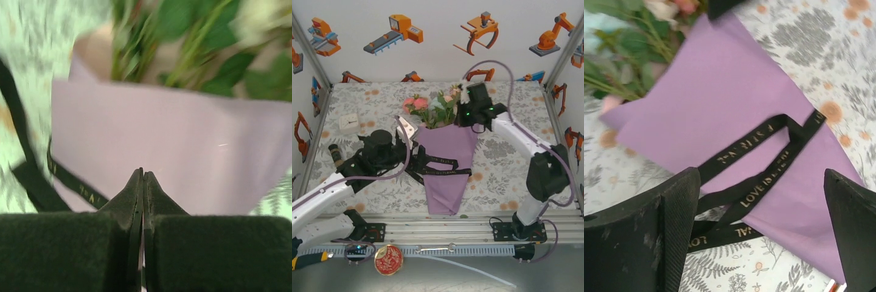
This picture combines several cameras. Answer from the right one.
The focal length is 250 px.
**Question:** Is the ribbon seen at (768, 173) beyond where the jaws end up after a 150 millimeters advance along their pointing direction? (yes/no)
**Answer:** no

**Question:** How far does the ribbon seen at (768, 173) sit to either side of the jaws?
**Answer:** 1 centimeter to the right

